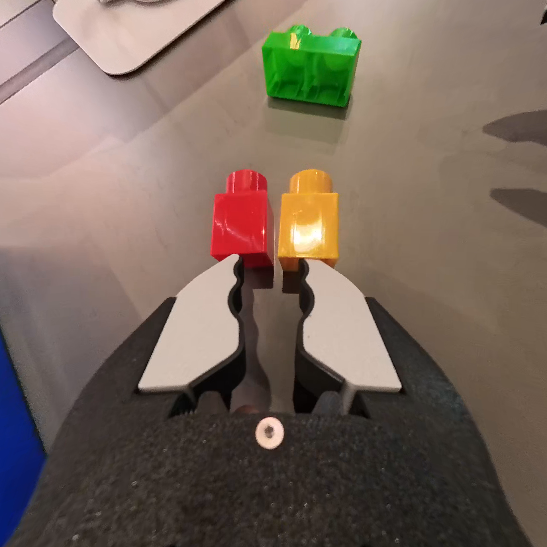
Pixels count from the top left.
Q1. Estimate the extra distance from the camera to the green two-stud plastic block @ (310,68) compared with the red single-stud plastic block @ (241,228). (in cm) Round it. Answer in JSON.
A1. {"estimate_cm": 3}

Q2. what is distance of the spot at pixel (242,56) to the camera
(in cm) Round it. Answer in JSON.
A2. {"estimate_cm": 20}

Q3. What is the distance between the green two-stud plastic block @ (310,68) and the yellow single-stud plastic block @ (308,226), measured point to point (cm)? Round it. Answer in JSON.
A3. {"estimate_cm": 12}

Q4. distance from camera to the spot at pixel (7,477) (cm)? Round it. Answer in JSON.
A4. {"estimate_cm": 12}

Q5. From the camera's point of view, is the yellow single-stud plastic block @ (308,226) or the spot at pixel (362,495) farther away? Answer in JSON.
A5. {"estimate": "yellow single-stud plastic block @ (308,226)"}

